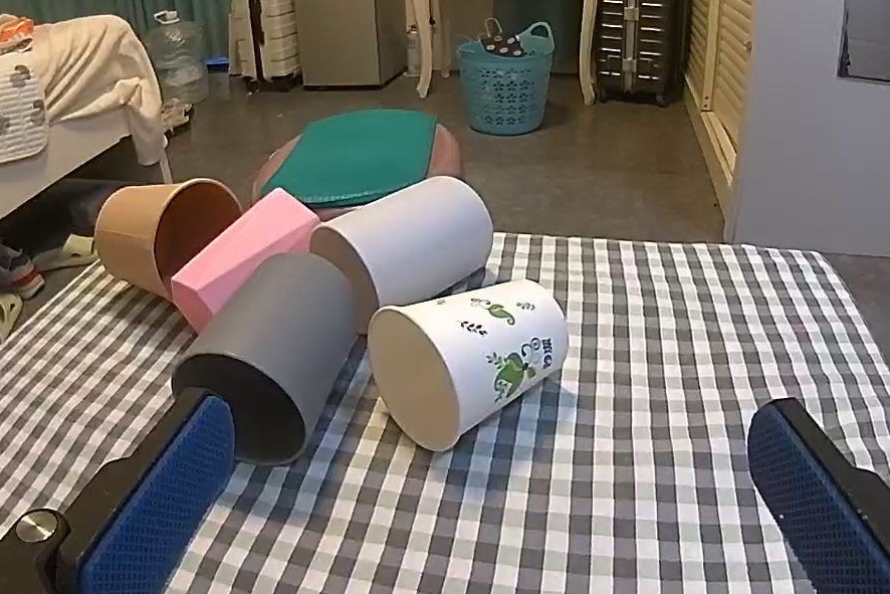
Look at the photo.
The light grey cup at <273, 351> is the target. Which way does the white printed cup at <452, 360> have to move in the image to reach it, right or left? Answer: left
is the white printed cup at <452, 360> too wide for a gripper opening of 30 mm? Answer: yes
In camera depth, does carrying the teal cushion at <363, 156> to the white printed cup at <452, 360> take it farther from the lens or closer to the lens? Answer: closer
With the tan cup at <151, 228> as the goal, is the required motion of the white printed cup at <452, 360> to the left or to the right in the image? Answer: left
Relative to the tan cup at <151, 228>, which way is the teal cushion at <363, 156> in the photo: right or left? Answer: right
In the wrist camera image, which vertical direction is the tan cup at <151, 228> from the light grey cup at <273, 351>? Reply with down or up. Answer: up
Tell me whether the light grey cup at <273, 351> has to head closer to the camera or farther from the camera to reach the teal cushion at <363, 156>. Answer: farther
